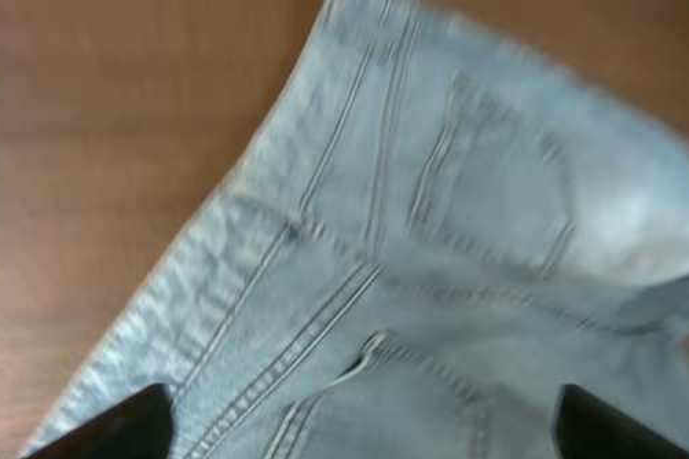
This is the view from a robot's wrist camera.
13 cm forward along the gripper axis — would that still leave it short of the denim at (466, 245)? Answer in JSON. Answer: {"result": true}
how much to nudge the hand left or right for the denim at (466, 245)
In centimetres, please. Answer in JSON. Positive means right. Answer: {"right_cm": 6}
